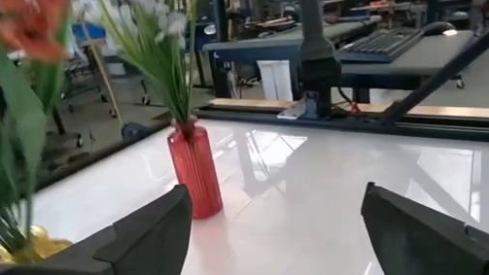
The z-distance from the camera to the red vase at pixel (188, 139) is 38.4 cm.
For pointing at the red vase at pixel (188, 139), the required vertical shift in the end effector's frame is down.
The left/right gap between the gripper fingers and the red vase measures 8.8 cm left.
